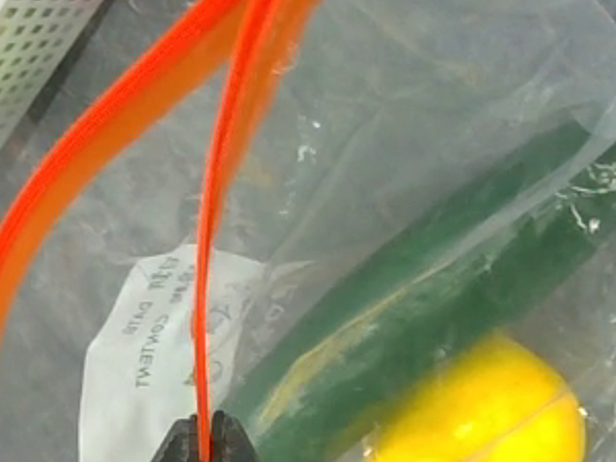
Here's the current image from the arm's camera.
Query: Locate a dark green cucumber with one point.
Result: <454, 282>
